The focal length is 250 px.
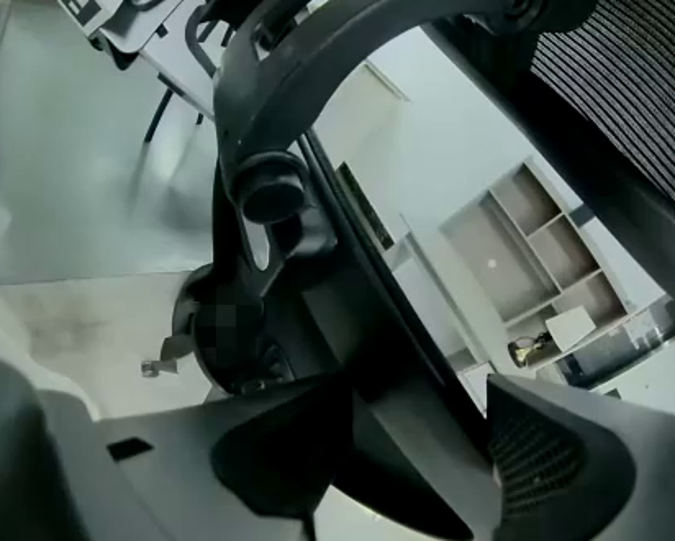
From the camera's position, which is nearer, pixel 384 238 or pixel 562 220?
pixel 562 220

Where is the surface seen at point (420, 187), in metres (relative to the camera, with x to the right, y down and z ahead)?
(0.454, -0.477, 1.305)

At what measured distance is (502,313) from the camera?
105.7 cm

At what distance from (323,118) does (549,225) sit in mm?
1294

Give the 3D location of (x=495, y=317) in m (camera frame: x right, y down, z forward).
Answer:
(0.754, 0.243, 1.028)

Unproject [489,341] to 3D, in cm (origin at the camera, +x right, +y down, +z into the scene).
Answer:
(58.1, 29.6, 83.4)

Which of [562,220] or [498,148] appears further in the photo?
[498,148]

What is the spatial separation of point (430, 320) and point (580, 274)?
32.61 inches

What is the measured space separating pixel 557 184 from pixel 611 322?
700 millimetres

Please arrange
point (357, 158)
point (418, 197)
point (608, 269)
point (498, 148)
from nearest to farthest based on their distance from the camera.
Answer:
point (608, 269)
point (498, 148)
point (418, 197)
point (357, 158)

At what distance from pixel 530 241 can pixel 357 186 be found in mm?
1155

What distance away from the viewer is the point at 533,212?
2.927ft

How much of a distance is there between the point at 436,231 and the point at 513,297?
1.718 ft

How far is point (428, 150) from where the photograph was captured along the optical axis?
4.063 ft

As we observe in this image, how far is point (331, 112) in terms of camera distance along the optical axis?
1.22 meters

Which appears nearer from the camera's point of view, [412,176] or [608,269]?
[608,269]

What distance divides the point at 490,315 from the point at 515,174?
0.71 metres

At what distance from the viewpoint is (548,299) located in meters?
0.87

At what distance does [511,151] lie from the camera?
914 millimetres

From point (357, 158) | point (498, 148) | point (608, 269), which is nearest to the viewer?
point (608, 269)

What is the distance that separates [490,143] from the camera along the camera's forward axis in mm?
979

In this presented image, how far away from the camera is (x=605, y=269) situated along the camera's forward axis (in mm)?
651

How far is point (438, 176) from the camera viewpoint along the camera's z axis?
1.22 metres
